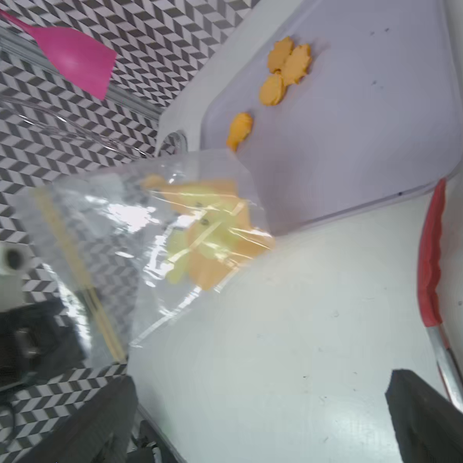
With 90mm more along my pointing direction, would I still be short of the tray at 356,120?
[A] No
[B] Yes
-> [B]
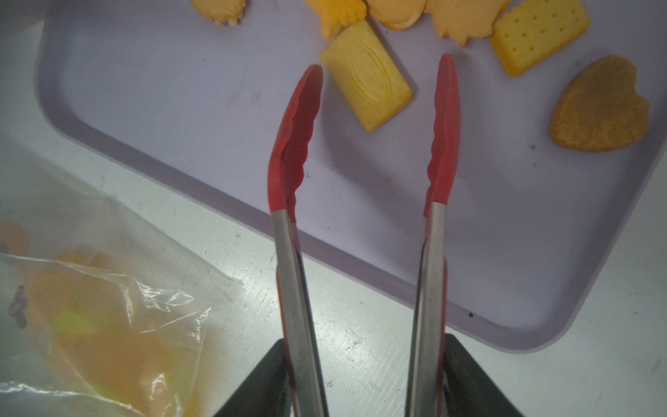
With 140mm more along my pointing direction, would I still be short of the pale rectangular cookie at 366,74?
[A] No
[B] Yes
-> [A]
